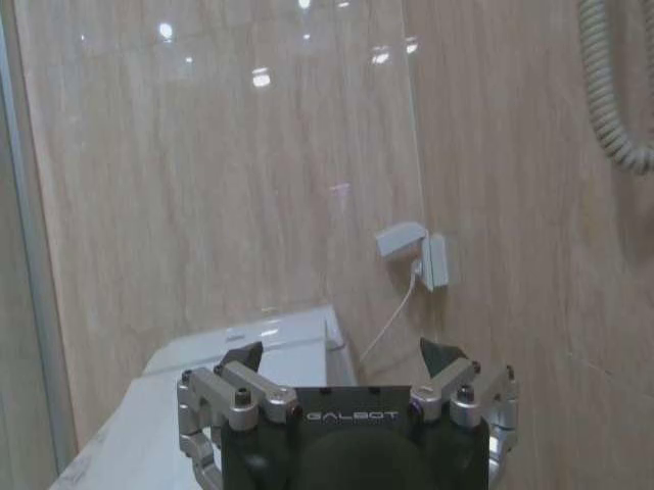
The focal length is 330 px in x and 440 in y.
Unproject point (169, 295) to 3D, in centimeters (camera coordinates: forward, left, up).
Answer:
(92.1, 45.9, -9.3)

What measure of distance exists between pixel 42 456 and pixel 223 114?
0.824 metres

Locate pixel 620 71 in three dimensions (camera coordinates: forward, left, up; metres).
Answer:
(0.309, -0.270, 0.126)

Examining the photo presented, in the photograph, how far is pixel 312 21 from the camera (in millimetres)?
933

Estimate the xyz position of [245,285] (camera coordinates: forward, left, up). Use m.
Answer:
(0.923, 0.243, -0.071)

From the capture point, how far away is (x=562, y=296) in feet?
1.336

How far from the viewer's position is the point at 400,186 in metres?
0.911

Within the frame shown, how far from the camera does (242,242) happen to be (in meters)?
0.924

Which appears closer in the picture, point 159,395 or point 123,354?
point 159,395

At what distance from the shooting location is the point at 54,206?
91.0 cm

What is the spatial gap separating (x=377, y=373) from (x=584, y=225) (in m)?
0.634

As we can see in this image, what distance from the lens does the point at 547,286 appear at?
434mm

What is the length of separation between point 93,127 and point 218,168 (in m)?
0.359

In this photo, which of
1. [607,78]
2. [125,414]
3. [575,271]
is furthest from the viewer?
[125,414]

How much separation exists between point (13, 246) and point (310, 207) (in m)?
0.773

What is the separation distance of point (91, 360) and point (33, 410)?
0.475 feet

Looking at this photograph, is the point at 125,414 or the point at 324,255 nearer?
the point at 125,414

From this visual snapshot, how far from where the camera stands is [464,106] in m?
0.634

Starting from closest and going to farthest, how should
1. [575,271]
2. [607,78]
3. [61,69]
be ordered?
[607,78] < [575,271] < [61,69]

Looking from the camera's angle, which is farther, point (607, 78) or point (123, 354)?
point (123, 354)

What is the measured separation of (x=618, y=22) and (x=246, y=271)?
0.823 metres

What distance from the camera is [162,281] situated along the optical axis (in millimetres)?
921

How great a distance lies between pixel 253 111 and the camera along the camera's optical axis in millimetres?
927
